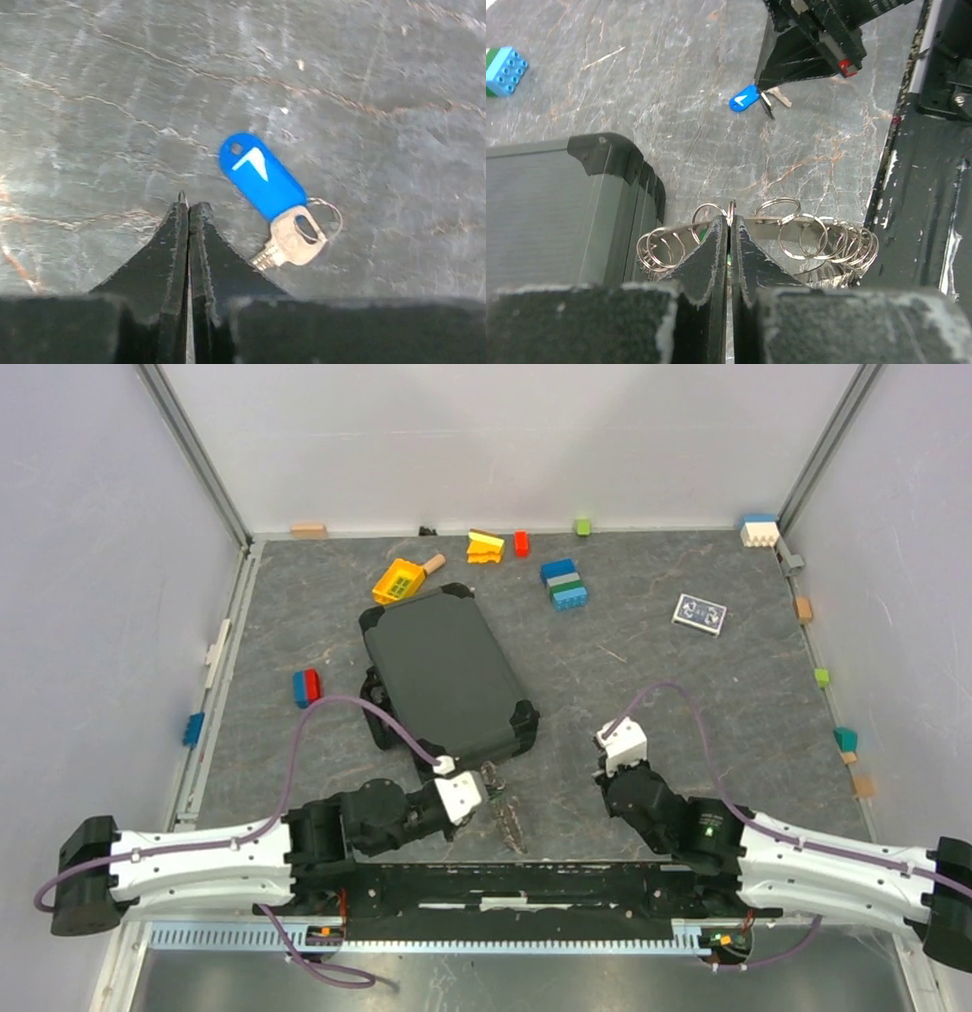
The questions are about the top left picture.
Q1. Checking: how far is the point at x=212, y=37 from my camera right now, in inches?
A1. The point at x=212, y=37 sits about 8.6 in away.

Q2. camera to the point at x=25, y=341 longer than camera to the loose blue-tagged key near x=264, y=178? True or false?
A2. false

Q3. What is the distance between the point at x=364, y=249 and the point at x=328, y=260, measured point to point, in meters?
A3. Around 0.019 m.

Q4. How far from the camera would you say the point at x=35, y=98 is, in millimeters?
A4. Roughly 199 mm.

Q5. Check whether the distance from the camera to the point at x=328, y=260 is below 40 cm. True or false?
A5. true

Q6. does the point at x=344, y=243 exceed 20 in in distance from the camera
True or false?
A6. false

